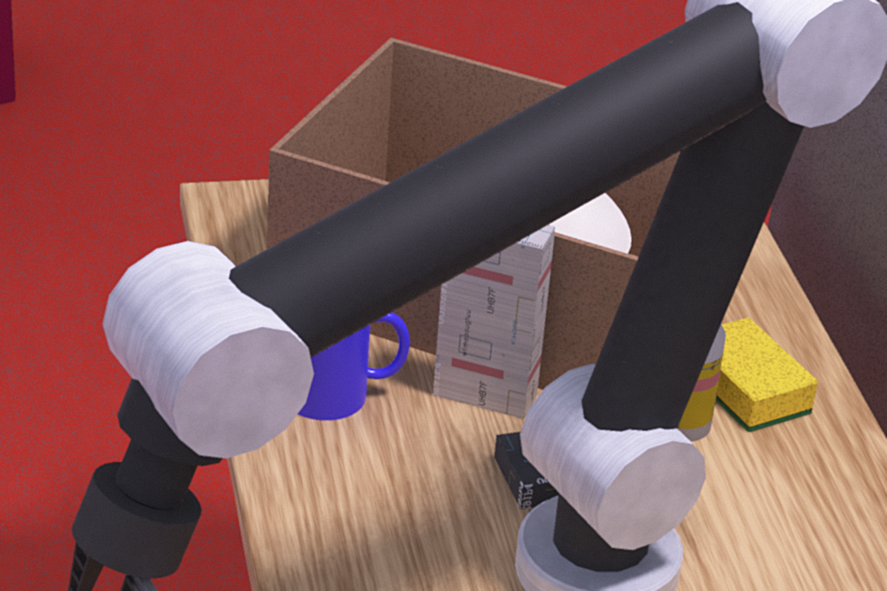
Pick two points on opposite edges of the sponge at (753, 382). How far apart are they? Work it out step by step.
Real size ≈ 8.2 cm
Endpoints: (727, 412), (783, 350)
Size in pixels = √((783 − 727)² + (412 − 350)²) = 84 px
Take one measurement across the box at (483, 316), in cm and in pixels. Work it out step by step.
Real size ≈ 9.5 cm
Endpoints: (439, 311), (544, 323)
Size in pixels = √((544 − 439)² + (323 − 311)²) = 106 px
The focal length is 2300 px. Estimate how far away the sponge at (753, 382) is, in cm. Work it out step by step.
Distance = focal length × real size ÷ size in pixels = 2300 × 8.2 ÷ 84 = 224.5 cm
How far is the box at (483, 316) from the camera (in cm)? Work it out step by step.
Distance = focal length × real size ÷ size in pixels = 2300 × 9.5 ÷ 106 = 206.1 cm
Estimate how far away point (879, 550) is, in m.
1.982
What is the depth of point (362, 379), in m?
2.082
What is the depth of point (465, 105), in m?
2.334
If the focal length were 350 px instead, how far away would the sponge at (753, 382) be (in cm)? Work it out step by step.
Distance = focal length × real size ÷ size in pixels = 350 × 8.2 ÷ 84 = 34.2 cm
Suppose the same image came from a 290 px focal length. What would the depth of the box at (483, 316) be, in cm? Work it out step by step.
Distance = focal length × real size ÷ size in pixels = 290 × 9.5 ÷ 106 = 26.0 cm
